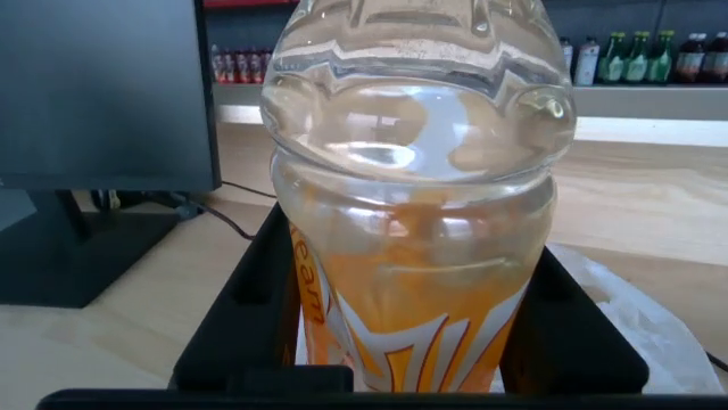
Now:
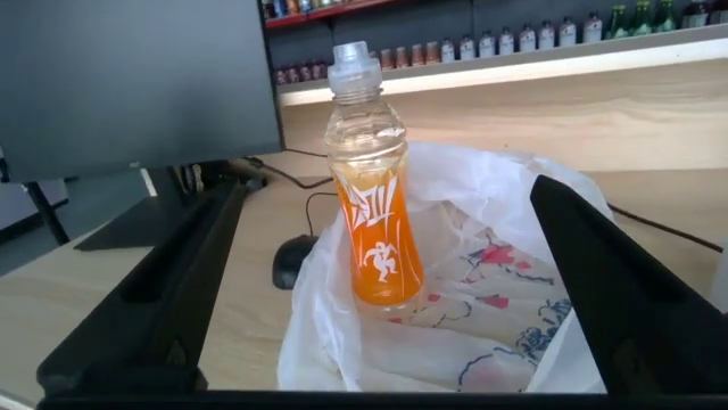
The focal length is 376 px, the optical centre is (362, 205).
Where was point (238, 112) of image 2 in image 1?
[153, 127]
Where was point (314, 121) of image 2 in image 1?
[270, 141]
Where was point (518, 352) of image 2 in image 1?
out of view
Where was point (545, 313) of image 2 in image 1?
out of view
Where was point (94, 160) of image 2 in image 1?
out of view
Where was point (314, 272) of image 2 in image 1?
out of view
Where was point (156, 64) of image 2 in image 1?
[29, 40]
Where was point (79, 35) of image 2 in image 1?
out of view
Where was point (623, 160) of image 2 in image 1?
[669, 244]
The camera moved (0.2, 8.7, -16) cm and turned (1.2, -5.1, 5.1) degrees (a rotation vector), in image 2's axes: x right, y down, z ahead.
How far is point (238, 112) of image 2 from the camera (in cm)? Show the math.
Match in image 1: (153, 127)
Lens distortion: small
Without the rotation = (153, 127) rotated by (-1.2, 5.1, -5.1) degrees = (190, 155)
Parallax in x = 190 - 238 = -48 px
Pixels from centre = 190 - 362 = -172 px
Depth = (focal length * move right - pixels from centre * move ahead) / parallax = (376 * 0.2 - (-172) * (-16)) / (-48) = (75.2 - 2752) / (-48) = -2676.8 / (-48) = 55.8 cm
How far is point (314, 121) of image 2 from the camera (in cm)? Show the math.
Match in image 1: (270, 141)
Lens distortion: small
Without the rotation = (270, 141) rotated by (-1.2, 5.1, -5.1) degrees = (300, 157)
Parallax in y = 157 - 121 = 36 px
Pixels from centre = 157 - 205 = -48 px
Depth = (focal length * move down - pixels from centre * move ahead) / parallax = (376 * 8.7 - (-48) * (-16)) / 36 = (3271.2 - 768) / 36 = 2503.2 / 36 = 69.5 cm
